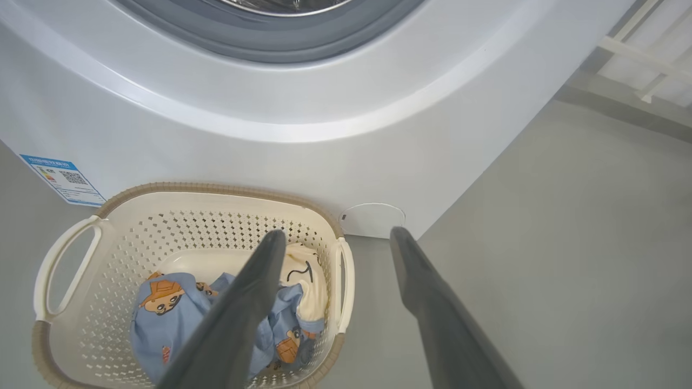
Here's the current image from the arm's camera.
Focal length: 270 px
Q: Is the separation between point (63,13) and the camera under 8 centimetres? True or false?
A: False.
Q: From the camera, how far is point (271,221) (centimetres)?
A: 37.0 centimetres.
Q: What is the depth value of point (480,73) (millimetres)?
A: 227 millimetres.
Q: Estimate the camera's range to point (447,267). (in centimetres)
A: 48.7 centimetres.
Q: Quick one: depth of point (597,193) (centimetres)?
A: 76.5 centimetres.
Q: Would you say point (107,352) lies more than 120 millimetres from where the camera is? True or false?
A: True.
